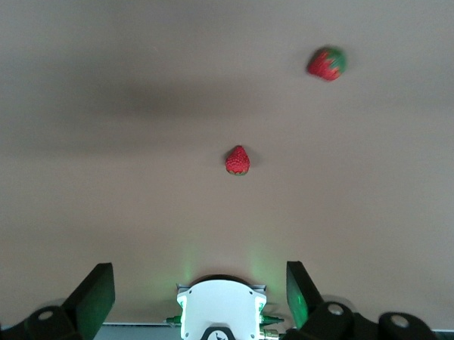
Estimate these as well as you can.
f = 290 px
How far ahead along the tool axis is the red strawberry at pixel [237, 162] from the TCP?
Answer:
220 mm
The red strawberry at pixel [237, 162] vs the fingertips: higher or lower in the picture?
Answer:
Higher
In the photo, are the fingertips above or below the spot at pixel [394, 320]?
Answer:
Above
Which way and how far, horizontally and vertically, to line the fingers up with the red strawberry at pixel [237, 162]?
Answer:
Right: 35 mm, up: 32 mm
